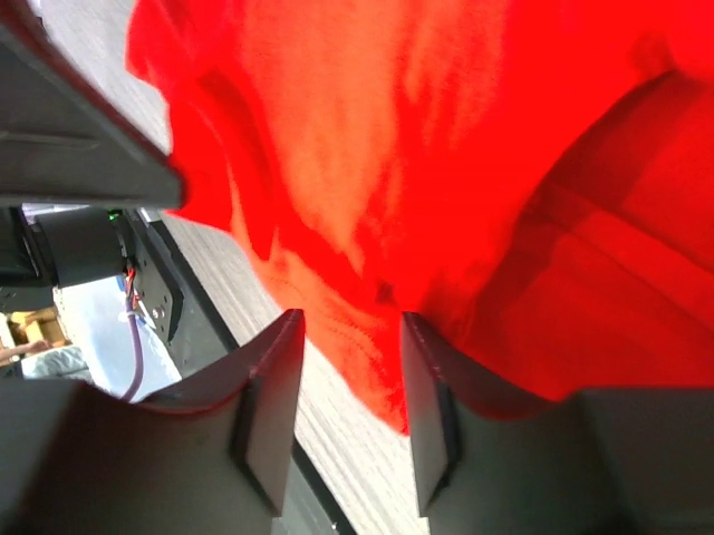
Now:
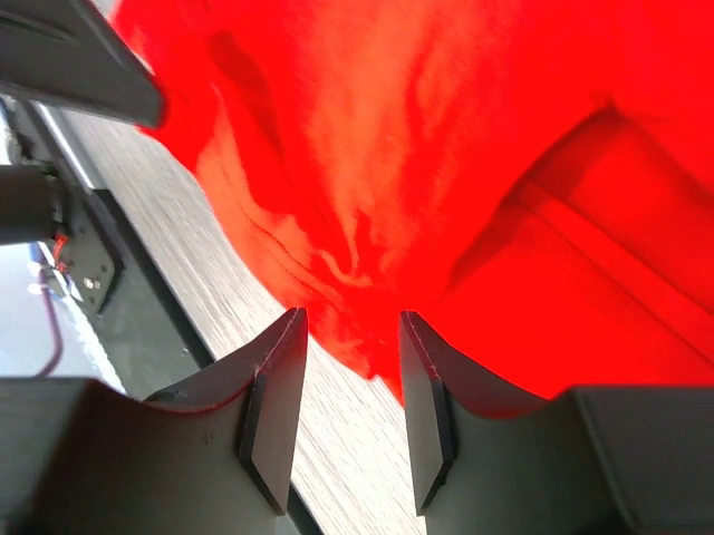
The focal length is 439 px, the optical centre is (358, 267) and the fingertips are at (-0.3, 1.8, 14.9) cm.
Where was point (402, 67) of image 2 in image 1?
[387, 60]
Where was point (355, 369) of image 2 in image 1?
[389, 423]
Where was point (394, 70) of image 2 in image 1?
[379, 66]
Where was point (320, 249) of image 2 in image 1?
[335, 287]
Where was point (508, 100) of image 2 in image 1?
[515, 83]
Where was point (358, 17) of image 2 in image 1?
[337, 7]
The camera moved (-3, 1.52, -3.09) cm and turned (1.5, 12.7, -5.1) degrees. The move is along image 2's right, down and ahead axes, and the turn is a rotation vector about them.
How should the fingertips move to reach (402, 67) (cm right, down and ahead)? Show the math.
Match in image 1: (387, 60)
Lens distortion: small
With the camera's turn undone = (387, 60) rotated by (-1.5, -12.7, 5.1) degrees = (307, 72)
Parallax in x = 307 − 402 = -95 px
Pixels from centre = 307 − 358 = -51 px
Depth = (focal length × move right − pixels from centre × move ahead) ÷ parallax = (439 × (-3) − (-51) × (-3.09)) ÷ (-95) = (-1317 − 157.59) ÷ (-95) = -1474.59 ÷ (-95) = 15.5 cm
Right of the camera = (x − centre x) × depth ÷ focal length = (402 − 358) × 15.5 ÷ 439 = 1.6 cm
Down from the camera = (y − centre y) × depth ÷ focal length = (67 − 267) × 15.5 ÷ 439 = -7.1 cm
Offset = (right, down, depth) − fingertips = (1.6, -7.1, 15.5) − (-0.3, 1.8, 14.9) = (1.9, -8.9, 0.6) cm
Between the fingers? no
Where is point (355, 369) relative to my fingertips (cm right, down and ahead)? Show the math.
Match in image 1: (389, 423)
Lens distortion: small
With the camera's turn undone = (389, 423) rotated by (-1.5, -12.7, 5.1) degrees = (276, 436)
Parallax in x = 276 − 355 = -79 px
Pixels from centre = 276 − 358 = -82 px
Depth = (focal length × move right − pixels from centre × move ahead) ÷ parallax = (439 × (-3) − (-82) × (-3.09)) ÷ (-79) = (-1317 − 253.38) ÷ (-79) = -1570.38 ÷ (-79) = 19.9 cm
Right of the camera = (x − centre x) × depth ÷ focal length = (355 − 358) × 19.9 ÷ 439 = -0.1 cm
Down from the camera = (y − centre y) × depth ÷ focal length = (369 − 267) × 19.9 ÷ 439 = 4.6 cm
Offset = (right, down, depth) − fingertips = (-0.1, 4.6, 19.9) − (-0.3, 1.8, 14.9) = (0.2, 2.8, 5.0) cm
Between the fingers? no
